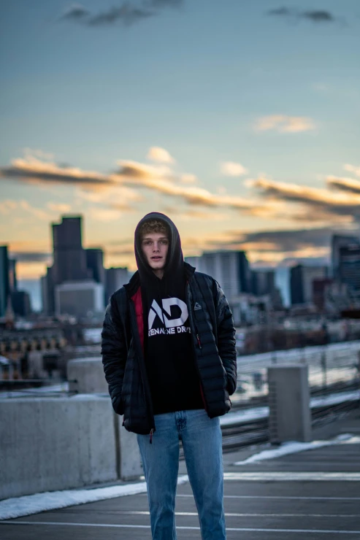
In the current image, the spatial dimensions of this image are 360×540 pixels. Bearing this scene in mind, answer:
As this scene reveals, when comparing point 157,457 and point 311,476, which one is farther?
point 311,476

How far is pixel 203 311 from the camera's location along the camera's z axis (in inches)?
161

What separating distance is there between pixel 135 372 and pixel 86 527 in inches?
127

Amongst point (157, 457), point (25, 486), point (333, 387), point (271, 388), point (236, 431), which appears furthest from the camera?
point (333, 387)

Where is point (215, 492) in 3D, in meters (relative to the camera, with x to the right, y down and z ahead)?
(0.18, 1.16, 4.01)

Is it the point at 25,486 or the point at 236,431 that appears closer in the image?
the point at 25,486

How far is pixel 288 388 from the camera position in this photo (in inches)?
479

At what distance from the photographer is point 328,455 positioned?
11.0 m

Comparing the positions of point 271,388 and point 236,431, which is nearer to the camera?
point 271,388

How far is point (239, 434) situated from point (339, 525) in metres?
11.1

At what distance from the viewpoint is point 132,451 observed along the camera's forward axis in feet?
29.8

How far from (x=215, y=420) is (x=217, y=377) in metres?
0.25

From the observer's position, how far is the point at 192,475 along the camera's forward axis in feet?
13.4

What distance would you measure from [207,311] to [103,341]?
0.61 meters

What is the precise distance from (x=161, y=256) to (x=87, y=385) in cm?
611

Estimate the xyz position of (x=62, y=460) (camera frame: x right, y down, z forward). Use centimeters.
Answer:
(-126, 204, 828)

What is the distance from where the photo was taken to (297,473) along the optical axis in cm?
936

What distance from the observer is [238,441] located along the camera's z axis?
15.0m

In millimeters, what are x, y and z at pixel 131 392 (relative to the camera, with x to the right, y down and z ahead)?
(-249, 637, 3992)

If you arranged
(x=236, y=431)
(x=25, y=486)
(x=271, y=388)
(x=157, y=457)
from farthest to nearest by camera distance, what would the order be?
(x=236, y=431)
(x=271, y=388)
(x=25, y=486)
(x=157, y=457)

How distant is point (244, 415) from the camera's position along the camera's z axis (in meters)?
24.1

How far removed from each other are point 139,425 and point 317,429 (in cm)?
1109

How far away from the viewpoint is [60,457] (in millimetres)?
8261
